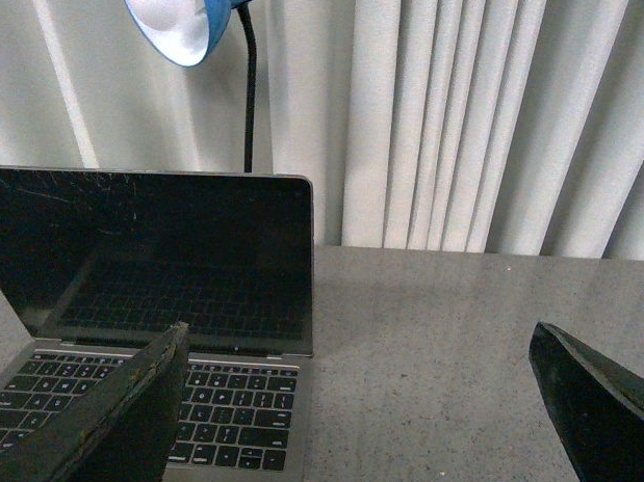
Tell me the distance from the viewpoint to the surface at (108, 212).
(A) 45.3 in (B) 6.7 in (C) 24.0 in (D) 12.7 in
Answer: (D) 12.7 in
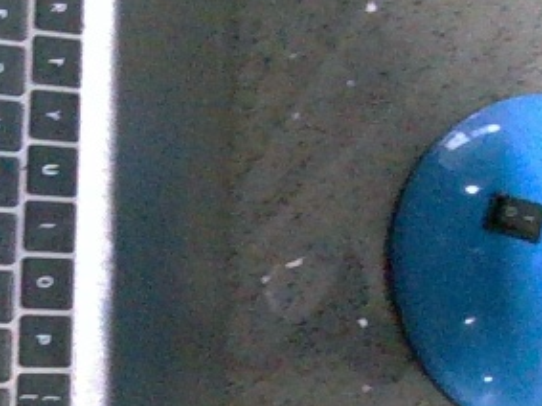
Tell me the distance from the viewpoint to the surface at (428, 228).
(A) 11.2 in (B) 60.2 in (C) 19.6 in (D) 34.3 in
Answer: (A) 11.2 in
